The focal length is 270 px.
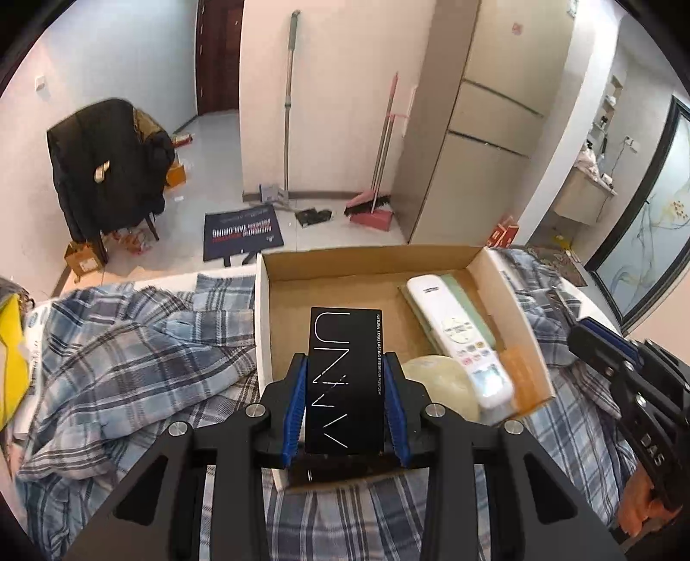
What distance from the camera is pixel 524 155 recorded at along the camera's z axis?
95.5cm

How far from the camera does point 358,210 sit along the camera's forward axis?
1462 millimetres

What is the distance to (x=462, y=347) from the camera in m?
0.197

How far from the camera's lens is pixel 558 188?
118.6 centimetres

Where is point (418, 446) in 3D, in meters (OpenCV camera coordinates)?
(0.021, 0.045, 0.065)

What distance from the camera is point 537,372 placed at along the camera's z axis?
190 mm

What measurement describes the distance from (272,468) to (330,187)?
1.645 meters

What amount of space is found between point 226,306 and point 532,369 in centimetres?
29.3

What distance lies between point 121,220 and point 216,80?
10.276ft

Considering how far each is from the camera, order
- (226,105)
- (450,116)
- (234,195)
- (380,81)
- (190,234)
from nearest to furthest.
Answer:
1. (450,116)
2. (380,81)
3. (190,234)
4. (234,195)
5. (226,105)

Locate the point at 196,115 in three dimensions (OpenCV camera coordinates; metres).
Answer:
(-2.153, -2.549, 2.776)

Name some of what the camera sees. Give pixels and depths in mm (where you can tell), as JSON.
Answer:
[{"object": "black jacket", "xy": [108, 164]}, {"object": "cream round container", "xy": [440, 380], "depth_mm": 139}, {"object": "black UNNY eyebrow-powder box", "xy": [345, 389], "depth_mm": 108}, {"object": "open cardboard box", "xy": [276, 298], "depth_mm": 234}, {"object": "white remote", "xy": [462, 341], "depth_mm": 200}, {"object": "blue plaid cloth", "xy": [130, 358], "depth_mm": 159}]

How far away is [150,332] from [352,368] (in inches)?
6.71

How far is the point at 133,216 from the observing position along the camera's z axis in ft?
2.996

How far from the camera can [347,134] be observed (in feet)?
4.191

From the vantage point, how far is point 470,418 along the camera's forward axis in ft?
0.426

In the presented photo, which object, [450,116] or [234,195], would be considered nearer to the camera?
[450,116]
